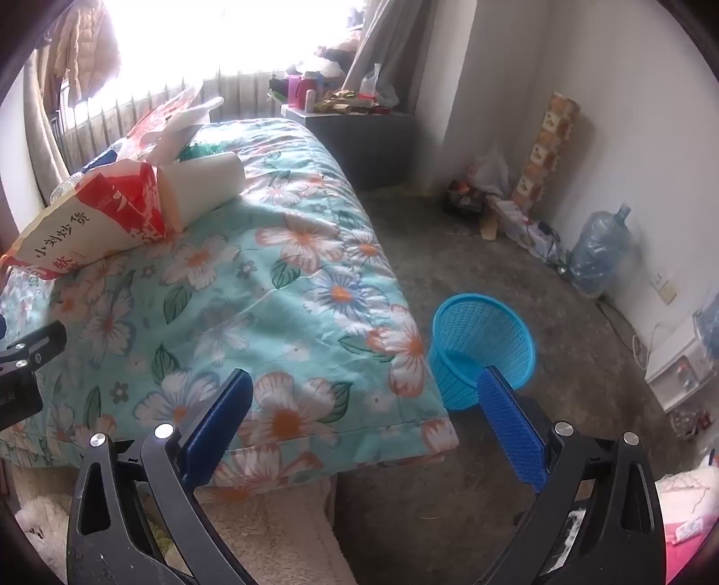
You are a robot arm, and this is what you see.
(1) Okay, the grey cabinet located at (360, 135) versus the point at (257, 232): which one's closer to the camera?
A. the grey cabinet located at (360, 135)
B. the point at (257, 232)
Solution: B
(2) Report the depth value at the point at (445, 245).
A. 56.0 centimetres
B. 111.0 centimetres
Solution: B
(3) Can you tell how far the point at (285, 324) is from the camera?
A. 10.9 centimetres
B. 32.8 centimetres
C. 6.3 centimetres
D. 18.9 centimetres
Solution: D
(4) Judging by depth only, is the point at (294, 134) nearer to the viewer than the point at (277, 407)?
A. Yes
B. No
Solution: B
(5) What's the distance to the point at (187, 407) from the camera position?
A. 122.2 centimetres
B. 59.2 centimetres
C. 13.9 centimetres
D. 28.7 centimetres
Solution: C
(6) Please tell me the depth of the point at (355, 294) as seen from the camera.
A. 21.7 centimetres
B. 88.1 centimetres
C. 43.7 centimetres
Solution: A
